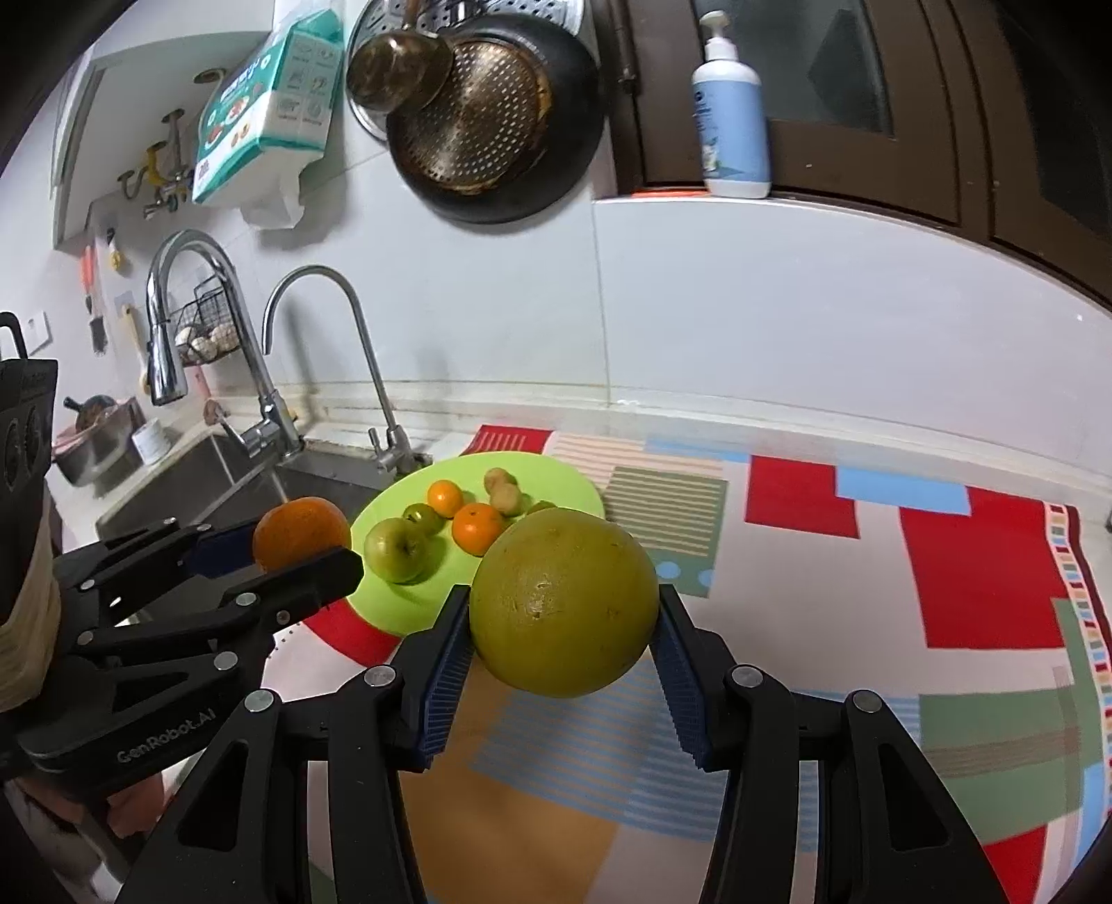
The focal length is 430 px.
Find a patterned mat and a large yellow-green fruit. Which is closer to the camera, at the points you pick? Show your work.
Patterned mat: at (835, 571), depth ≈ 26.9 cm
Large yellow-green fruit: at (565, 602), depth ≈ 8.9 cm
Comparison: 8.9 < 26.9
Answer: large yellow-green fruit
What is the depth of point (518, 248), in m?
0.370
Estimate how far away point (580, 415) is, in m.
0.439
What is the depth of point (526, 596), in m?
0.092
